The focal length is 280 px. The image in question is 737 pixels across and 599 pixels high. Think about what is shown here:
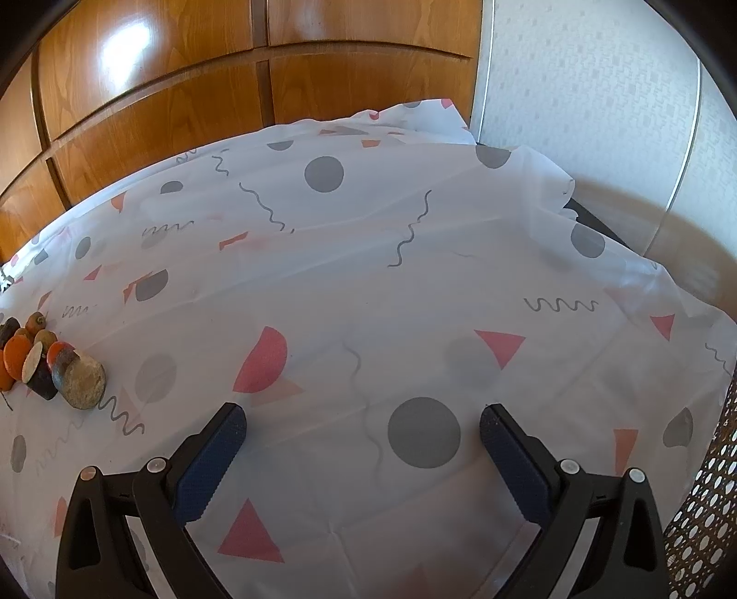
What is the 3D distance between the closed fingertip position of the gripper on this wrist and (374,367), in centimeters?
1.7

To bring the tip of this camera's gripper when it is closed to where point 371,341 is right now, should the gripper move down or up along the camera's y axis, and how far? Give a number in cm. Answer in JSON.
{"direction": "up", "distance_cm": 2.7}

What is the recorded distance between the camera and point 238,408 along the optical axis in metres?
0.102

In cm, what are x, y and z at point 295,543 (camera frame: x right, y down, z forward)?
(-2.4, 8.0, 7.7)

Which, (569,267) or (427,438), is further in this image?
(569,267)

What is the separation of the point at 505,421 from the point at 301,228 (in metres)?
0.179

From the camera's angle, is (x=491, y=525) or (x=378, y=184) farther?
(x=378, y=184)

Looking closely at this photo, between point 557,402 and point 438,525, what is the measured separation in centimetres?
8.2

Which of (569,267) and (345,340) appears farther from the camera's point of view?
(569,267)

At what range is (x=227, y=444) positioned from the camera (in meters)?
0.088

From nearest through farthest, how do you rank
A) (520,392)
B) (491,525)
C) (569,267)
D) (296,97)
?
(491,525), (520,392), (569,267), (296,97)

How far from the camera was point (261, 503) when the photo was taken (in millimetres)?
86

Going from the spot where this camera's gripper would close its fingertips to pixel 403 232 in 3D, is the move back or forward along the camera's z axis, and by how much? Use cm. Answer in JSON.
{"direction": "forward", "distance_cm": 5.9}

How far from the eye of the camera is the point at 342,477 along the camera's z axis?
0.312ft

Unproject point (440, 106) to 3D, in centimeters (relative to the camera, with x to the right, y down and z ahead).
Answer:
(10.5, -29.0, 29.0)

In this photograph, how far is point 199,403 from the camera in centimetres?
11.2

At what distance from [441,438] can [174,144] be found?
483mm

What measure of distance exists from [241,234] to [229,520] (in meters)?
0.192

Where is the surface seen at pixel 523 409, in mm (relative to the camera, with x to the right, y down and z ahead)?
(74, 41, 111)

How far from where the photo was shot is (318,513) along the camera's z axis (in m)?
0.085

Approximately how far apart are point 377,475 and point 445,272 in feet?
0.402

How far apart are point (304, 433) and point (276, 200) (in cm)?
18.5

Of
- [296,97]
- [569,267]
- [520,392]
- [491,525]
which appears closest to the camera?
[491,525]

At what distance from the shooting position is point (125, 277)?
17.3 centimetres

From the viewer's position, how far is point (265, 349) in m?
0.132

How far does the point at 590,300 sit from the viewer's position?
6.12 inches

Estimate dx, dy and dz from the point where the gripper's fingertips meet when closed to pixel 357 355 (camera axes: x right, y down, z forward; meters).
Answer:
(-0.003, -0.021, 0.001)
